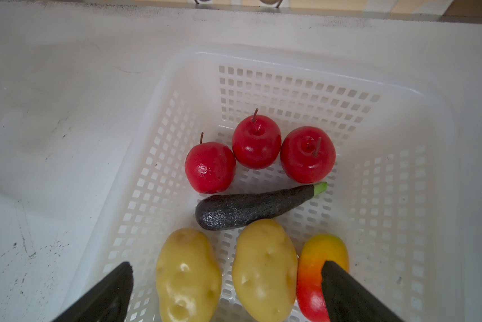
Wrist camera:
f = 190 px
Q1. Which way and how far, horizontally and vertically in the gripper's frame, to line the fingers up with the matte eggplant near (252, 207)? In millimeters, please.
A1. right by 30 millimeters, down by 50 millimeters

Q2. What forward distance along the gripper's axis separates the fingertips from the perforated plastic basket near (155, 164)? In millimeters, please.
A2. roughly 113 millimeters

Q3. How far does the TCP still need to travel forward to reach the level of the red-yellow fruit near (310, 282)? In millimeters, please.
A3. roughly 54 millimeters

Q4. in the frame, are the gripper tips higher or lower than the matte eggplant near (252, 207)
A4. lower

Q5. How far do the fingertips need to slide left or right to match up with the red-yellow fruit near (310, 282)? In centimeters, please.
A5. right by 8.1 centimeters

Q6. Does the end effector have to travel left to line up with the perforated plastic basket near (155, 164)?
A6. yep

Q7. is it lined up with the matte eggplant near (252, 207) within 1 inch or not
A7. nope

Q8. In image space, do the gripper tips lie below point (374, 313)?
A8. nope

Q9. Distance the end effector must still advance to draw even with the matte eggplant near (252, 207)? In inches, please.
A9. roughly 4.4 inches

